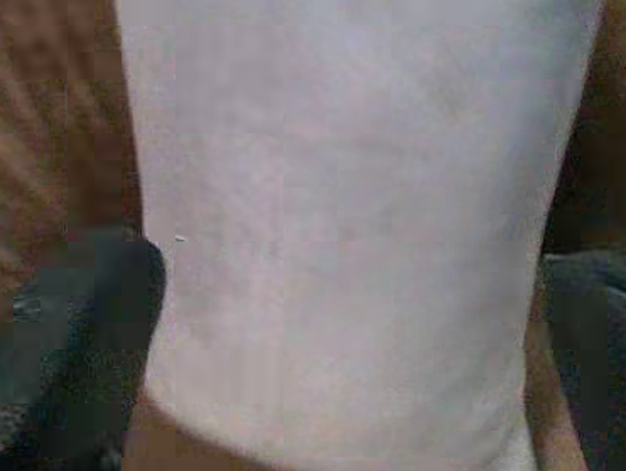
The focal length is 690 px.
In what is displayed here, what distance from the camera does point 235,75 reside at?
0.925 feet

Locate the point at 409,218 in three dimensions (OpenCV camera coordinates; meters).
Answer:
(0.040, -0.007, 0.289)

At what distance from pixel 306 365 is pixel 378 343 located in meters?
0.038

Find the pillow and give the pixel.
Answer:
(351, 113)

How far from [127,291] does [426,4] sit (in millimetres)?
199

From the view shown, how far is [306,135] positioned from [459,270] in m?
0.091

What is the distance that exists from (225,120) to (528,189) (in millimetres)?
133

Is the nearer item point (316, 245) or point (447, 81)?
point (447, 81)

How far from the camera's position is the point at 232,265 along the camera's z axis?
31.7cm

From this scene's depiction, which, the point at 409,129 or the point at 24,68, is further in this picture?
the point at 24,68

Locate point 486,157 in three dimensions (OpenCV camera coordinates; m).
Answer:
(0.069, -0.031, 0.277)

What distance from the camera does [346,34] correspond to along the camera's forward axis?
0.261m

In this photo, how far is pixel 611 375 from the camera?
84 millimetres

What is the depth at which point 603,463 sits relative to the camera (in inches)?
3.46

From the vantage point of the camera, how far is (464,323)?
325mm

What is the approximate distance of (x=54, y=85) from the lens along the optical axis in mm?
628

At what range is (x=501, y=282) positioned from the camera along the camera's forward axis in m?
0.321

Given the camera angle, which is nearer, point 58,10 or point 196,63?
point 196,63
